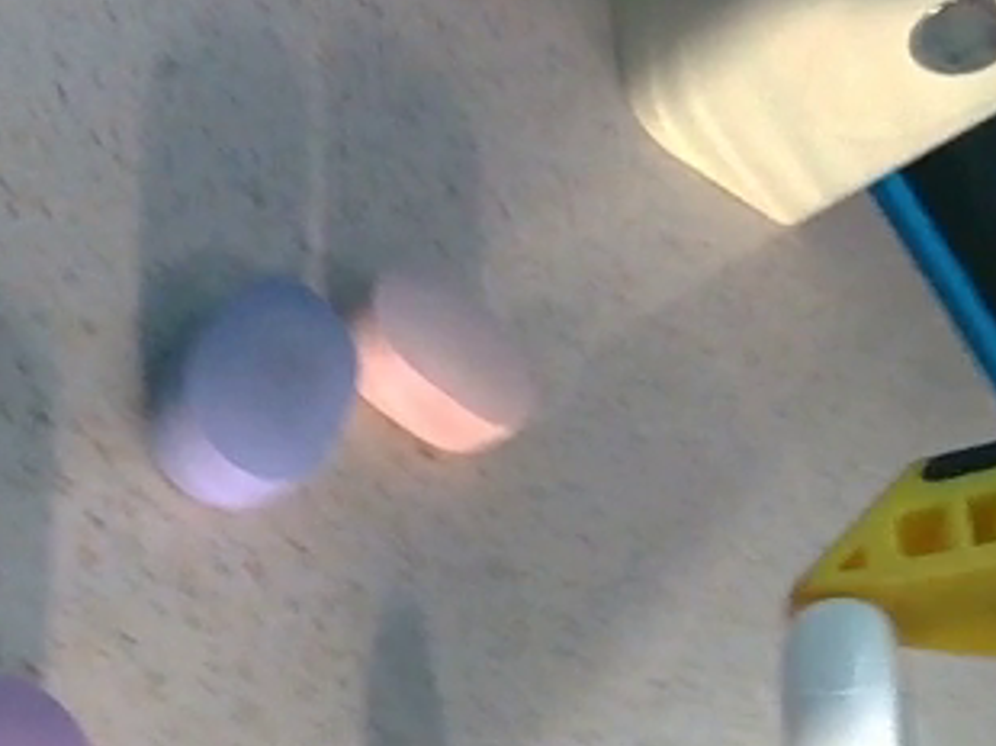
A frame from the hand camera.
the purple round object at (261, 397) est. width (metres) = 0.041
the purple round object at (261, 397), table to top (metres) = 0.026
